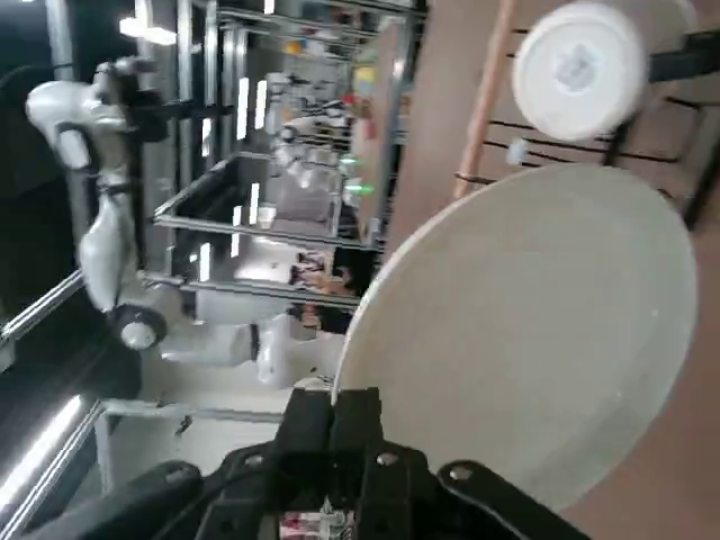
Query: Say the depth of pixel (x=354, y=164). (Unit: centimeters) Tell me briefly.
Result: 322 cm from the camera.
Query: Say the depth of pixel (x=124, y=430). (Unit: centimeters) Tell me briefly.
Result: 518 cm from the camera.
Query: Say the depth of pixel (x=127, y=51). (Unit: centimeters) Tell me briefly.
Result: 410 cm from the camera.
